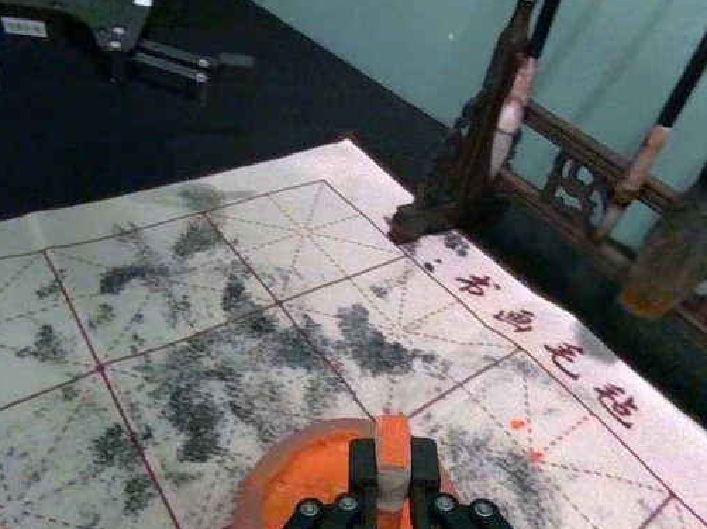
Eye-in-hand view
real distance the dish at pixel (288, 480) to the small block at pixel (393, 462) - 8 cm
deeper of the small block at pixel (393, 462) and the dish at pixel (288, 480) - the dish
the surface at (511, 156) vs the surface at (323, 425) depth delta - 13 cm
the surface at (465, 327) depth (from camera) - 32 cm
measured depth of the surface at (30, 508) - 22 cm
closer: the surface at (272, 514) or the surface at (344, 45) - the surface at (272, 514)
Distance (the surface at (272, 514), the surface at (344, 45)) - 53 cm
